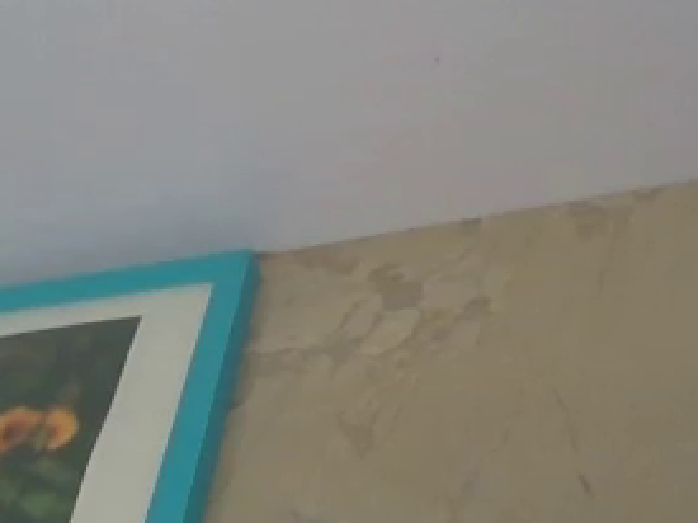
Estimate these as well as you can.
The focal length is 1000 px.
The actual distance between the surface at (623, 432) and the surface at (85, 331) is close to 13 inches.
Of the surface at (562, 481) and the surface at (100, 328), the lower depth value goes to the surface at (562, 481).
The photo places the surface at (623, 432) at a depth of 18 inches.
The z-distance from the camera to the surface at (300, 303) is 23 inches.
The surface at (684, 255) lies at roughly 21 inches from the camera.
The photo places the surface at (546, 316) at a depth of 21 inches.
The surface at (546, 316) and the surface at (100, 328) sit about 10 inches from each other.
